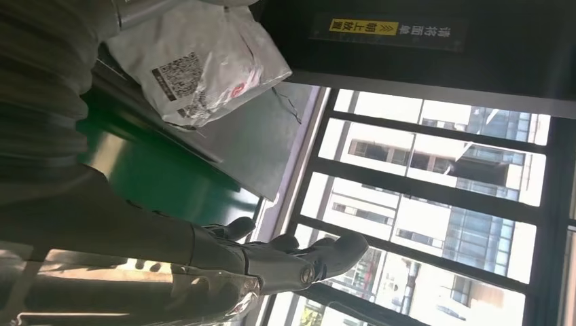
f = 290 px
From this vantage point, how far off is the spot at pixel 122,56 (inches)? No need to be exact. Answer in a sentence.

The spot at pixel 122,56 has a depth from the camera of 9 in.

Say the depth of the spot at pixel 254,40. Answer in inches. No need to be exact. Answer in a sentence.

Relative to the camera, the spot at pixel 254,40 sits at a depth of 12 in.

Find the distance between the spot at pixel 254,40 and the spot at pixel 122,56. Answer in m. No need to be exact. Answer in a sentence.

Measured in 3D, the distance from the spot at pixel 254,40 to the spot at pixel 122,56 is 0.13 m.

